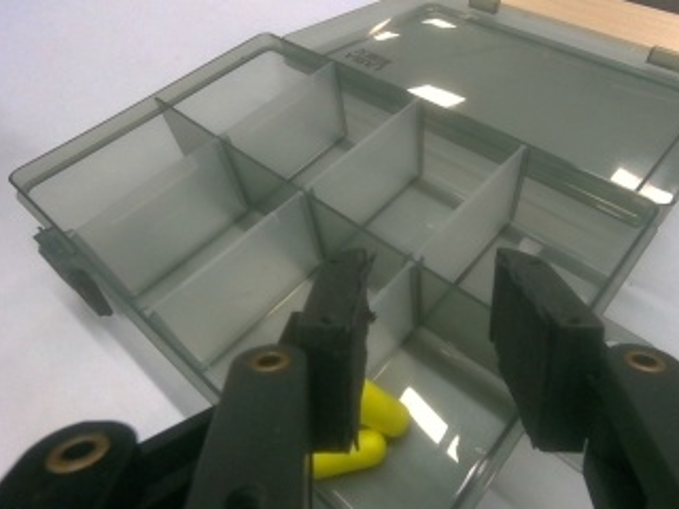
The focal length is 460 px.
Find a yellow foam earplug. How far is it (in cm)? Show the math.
Position in the image: (382, 410)
Edge pixels: (373, 430), (389, 397)
Size in pixels = √((389 − 373)² + (430 − 397)²) = 37 px
Real size ≈ 1.1 cm
Depth = focal length × real size / size in pixels = 460 × 1.1 / 37 = 13.7 cm
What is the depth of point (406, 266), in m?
0.14
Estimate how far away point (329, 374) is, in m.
0.07
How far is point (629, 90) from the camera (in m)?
0.24
